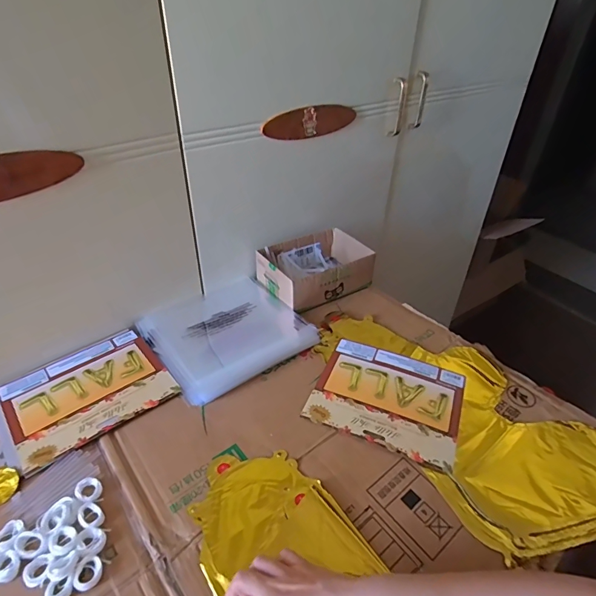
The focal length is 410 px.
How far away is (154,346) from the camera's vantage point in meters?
0.624

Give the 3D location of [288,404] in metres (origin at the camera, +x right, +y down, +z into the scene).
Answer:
(-0.013, 0.144, 0.554)

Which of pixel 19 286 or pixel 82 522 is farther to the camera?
pixel 19 286

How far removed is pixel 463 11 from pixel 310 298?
2.789 ft

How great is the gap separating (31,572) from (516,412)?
1.938 ft

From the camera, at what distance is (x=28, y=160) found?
46.1 cm

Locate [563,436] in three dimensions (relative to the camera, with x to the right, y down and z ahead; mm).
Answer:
(349, 182, 537)

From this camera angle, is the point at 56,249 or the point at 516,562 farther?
the point at 56,249

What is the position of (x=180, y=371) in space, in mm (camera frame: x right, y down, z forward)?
(-167, 105, 583)

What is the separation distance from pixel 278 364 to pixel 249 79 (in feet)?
2.209

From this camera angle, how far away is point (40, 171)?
473 millimetres

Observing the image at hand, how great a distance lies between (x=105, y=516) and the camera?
42.9 centimetres

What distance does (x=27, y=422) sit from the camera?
51.8 centimetres

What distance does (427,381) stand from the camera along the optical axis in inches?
23.26

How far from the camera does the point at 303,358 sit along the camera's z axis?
62.9 cm

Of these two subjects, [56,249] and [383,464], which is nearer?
[383,464]

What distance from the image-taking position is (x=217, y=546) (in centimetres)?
40.8

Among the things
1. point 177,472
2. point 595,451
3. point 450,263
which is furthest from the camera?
point 450,263

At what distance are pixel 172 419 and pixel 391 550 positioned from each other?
29.8 centimetres

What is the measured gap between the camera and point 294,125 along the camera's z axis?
2.206 ft

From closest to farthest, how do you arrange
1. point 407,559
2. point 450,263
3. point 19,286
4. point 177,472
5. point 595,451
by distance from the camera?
point 407,559 < point 177,472 < point 595,451 < point 19,286 < point 450,263

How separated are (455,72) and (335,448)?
1076mm

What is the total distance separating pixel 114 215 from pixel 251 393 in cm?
36.8
